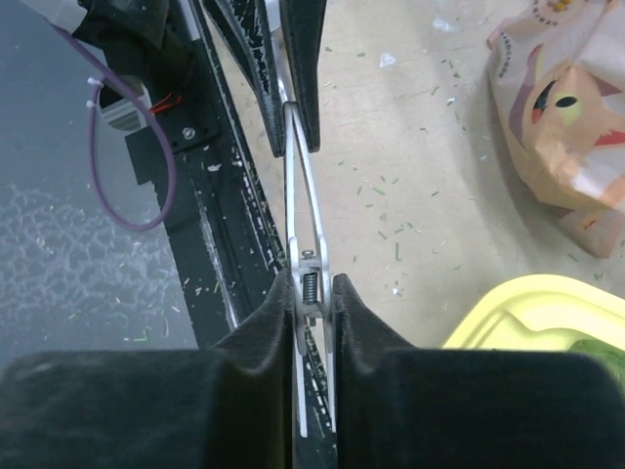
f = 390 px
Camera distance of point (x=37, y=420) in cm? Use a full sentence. Point (x=37, y=420) is at a depth of 3.1 cm.
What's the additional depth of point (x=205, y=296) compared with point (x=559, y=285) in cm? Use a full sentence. Point (x=205, y=296) is farther from the camera than point (x=559, y=285) by 12.8 cm.
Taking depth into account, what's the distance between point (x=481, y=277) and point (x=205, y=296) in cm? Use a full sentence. The distance from point (x=481, y=277) to point (x=205, y=296) is 29.1 cm.
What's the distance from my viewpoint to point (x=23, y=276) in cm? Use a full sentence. From the viewpoint of this photo, point (x=23, y=276) is 46.4 cm away.
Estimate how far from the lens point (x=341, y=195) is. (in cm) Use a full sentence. The distance between the lens and point (x=341, y=195) is 41.6 cm.
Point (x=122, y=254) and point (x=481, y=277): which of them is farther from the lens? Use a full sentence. Of the pair point (x=122, y=254) and point (x=481, y=277), the one farther out is point (x=122, y=254).
